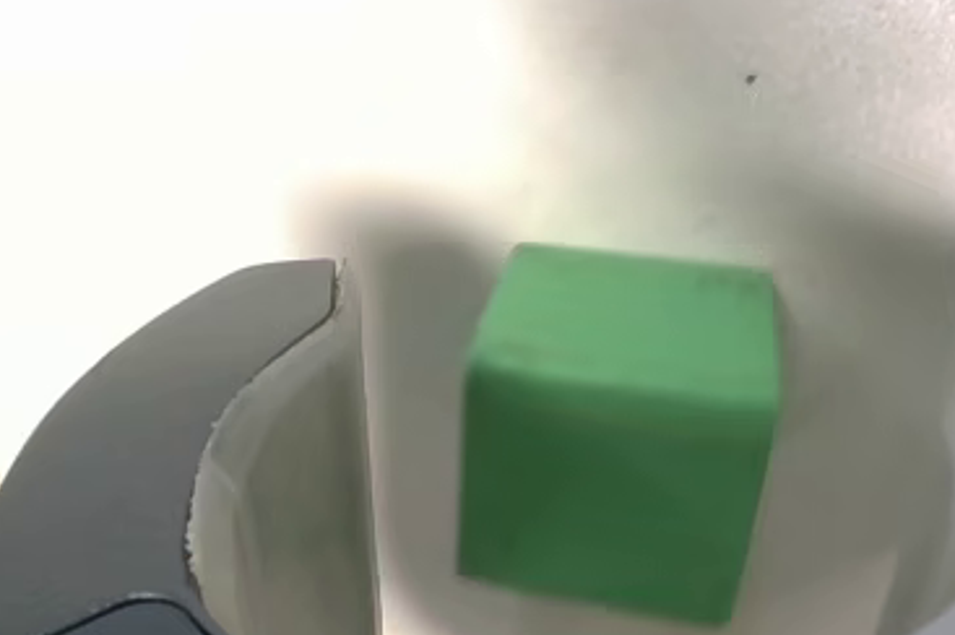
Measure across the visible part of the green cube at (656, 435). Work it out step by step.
Physical size ≈ 3.8 cm
Endpoints: (466, 398), (770, 457)
Size in pixels = √((770 - 466)² + (457 - 398)²) = 310 px
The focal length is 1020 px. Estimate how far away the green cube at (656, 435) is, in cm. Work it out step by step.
Depth = focal length · physical size / size in pixels = 1020 · 3.8 / 310 = 12.5 cm
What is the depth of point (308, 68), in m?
0.166
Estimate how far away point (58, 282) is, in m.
0.205
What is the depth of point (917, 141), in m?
0.142
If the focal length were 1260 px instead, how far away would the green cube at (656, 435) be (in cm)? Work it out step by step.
Depth = focal length · physical size / size in pixels = 1260 · 3.8 / 310 = 15.4 cm
